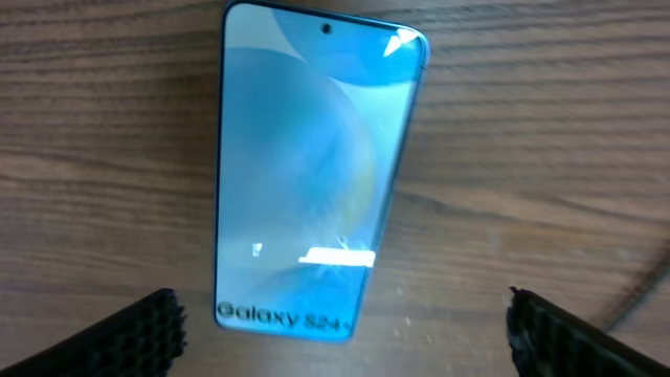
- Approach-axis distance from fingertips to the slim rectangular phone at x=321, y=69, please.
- around 0.061 metres
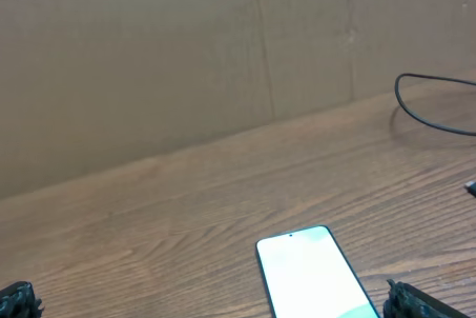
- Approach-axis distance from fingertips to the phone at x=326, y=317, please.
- around 0.117 metres
